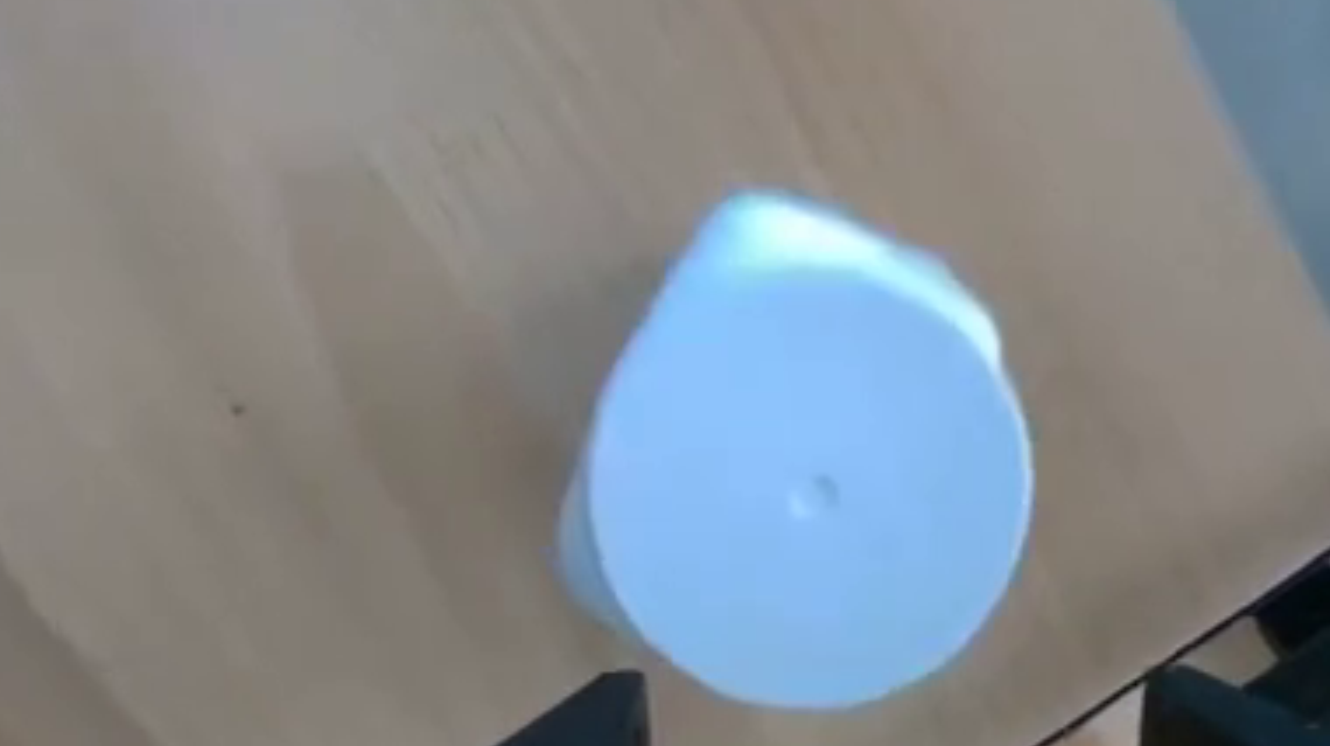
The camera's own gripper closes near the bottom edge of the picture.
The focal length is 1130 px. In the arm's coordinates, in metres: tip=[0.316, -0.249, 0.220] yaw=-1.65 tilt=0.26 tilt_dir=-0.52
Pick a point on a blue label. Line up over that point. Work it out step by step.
Blue label: pixel (803, 502)
Where the gripper would land: (824, 578)
Offset right in the image ≈ -0.013 m
Offset up in the image ≈ 0.021 m
Image right, in the arm's axes = (cos(yaw), sin(yaw)) = (cos(-1.65), sin(-1.65)) = (-0.079, -0.997)
Image up, in the arm's axes = (-sin(yaw), cos(yaw)) = (0.997, -0.079)
Move = offset right × image right + offset up × image up = -0.013 × (-0.079, -0.997) + 0.021 × (0.997, -0.079) = (0.022, 0.011) m
Goal = tip + move = (0.316, -0.249) + (0.022, 0.011) = (0.338, -0.238) m
Distance to move = √(0.022² + 0.011²) = 0.025 m
Already lined up (within 0.02 m)? 0.025 ≥ 0.02, so no
